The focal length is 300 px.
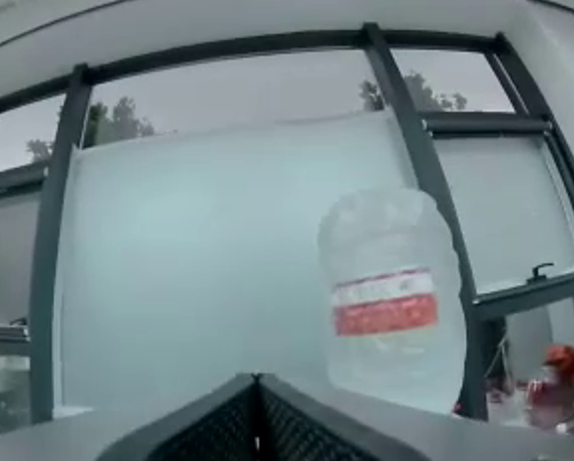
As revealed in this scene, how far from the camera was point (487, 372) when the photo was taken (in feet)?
3.710

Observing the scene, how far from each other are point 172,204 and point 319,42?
3.863ft

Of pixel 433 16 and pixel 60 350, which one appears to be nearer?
pixel 60 350

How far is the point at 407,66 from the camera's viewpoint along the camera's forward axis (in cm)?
154.8

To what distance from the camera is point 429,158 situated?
127.5 centimetres

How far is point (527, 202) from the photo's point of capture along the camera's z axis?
128.9 cm

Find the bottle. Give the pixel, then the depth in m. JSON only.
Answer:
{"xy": [385, 304], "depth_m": 0.516}

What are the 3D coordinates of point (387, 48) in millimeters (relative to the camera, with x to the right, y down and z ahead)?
(564, -974, 1469)

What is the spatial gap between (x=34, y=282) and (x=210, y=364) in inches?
32.81

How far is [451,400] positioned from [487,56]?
6.728 feet

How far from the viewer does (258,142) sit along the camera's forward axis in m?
1.344

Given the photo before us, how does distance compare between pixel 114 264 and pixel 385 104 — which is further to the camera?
pixel 385 104

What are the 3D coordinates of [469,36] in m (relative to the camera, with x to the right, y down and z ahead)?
(1.139, -1.160, 1.533)

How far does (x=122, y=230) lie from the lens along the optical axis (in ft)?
3.936

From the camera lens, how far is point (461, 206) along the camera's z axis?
4.129 ft

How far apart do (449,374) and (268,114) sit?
1310 mm

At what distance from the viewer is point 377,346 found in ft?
1.664
